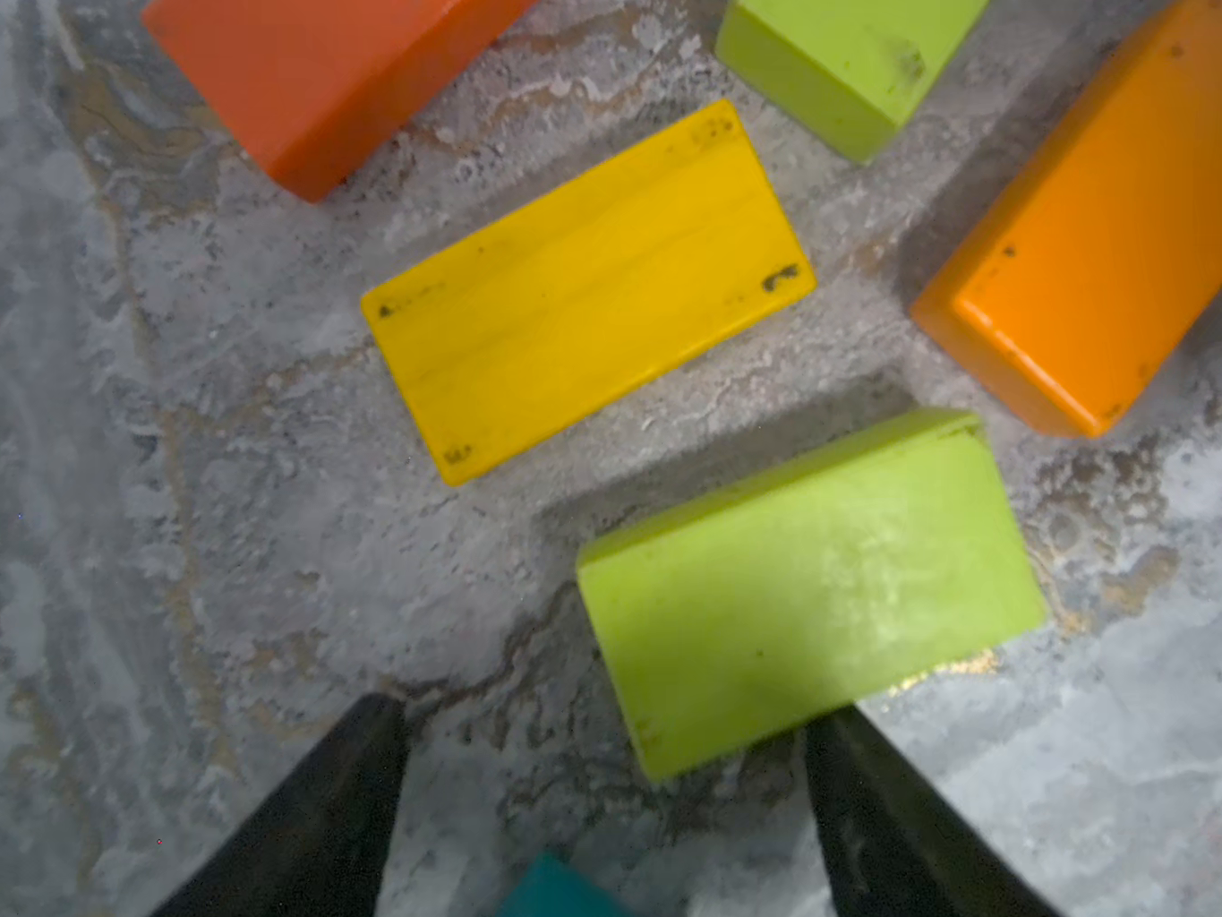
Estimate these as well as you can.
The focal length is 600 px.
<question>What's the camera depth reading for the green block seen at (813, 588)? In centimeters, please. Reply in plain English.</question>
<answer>The green block seen at (813, 588) is at a depth of 8.2 cm.</answer>
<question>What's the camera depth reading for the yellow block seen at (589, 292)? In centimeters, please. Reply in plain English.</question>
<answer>The yellow block seen at (589, 292) is at a depth of 8.2 cm.</answer>
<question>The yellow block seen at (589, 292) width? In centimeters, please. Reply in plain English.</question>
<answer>The breadth of the yellow block seen at (589, 292) is about 2.8 cm.</answer>
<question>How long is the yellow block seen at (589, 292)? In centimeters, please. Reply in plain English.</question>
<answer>The longest side of the yellow block seen at (589, 292) is approximately 5.7 cm.</answer>
